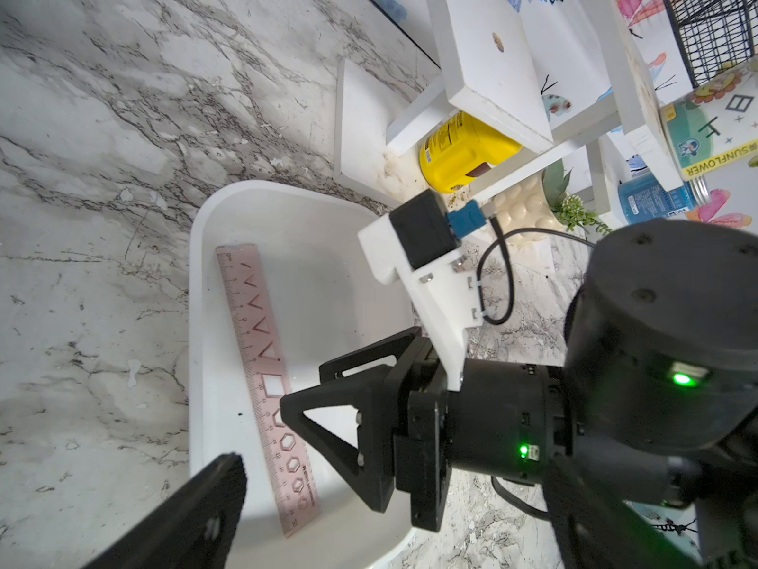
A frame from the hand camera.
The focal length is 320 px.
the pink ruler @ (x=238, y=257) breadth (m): 0.03
